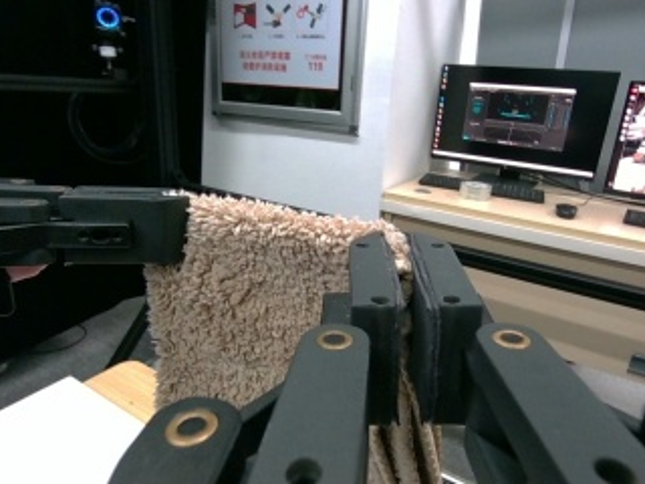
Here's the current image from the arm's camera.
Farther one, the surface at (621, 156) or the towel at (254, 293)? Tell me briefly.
I'd go with the surface at (621, 156).

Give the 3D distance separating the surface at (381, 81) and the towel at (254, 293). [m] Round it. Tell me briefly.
Approximately 1.3 m.

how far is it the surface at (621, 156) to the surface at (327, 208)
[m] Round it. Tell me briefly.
About 1.0 m apart.

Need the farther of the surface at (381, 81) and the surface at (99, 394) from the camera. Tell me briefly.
My answer is the surface at (381, 81).

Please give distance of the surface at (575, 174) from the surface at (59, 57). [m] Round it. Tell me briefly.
Just about 1.7 m.

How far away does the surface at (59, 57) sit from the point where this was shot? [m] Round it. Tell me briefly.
Close to 1.4 m.

